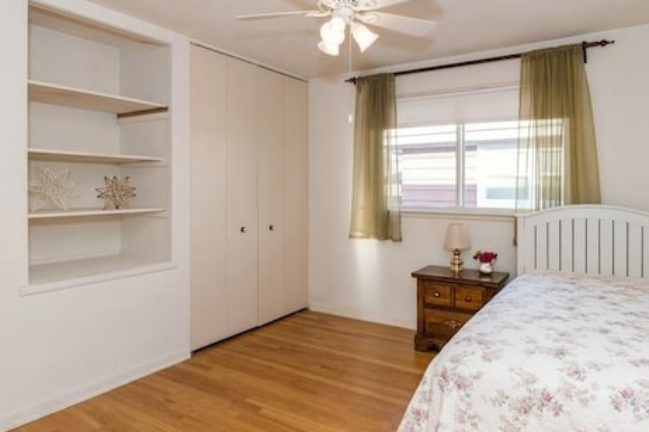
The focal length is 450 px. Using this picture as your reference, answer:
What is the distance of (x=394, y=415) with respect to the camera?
2.61m

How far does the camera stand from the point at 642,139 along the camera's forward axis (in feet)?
9.89

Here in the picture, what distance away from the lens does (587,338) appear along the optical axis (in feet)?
5.87

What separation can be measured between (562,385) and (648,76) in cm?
256

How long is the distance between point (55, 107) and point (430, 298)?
315cm

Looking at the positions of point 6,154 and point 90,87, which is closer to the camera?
point 6,154

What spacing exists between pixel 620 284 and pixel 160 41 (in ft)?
11.4

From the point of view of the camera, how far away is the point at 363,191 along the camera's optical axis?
4167mm

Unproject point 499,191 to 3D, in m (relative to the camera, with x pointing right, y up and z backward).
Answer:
(1.44, 0.21, -3.63)

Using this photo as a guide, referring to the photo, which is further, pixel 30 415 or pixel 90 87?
pixel 90 87

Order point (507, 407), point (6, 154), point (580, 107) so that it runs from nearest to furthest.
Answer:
point (507, 407)
point (6, 154)
point (580, 107)

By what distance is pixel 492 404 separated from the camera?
1610 mm

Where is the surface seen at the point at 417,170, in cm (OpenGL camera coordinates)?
(85, 42, -402)

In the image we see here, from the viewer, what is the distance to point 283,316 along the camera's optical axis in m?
4.49

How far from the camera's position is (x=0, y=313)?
2.57 m

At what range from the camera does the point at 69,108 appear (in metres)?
3.41

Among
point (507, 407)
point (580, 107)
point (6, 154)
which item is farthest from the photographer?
point (580, 107)

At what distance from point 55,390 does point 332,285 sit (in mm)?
2461

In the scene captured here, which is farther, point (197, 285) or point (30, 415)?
point (197, 285)

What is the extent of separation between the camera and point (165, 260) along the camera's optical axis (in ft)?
11.3

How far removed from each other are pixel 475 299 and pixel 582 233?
891 millimetres

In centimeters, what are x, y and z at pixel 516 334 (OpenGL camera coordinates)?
(80, -49, -186)

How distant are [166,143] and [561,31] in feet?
9.85
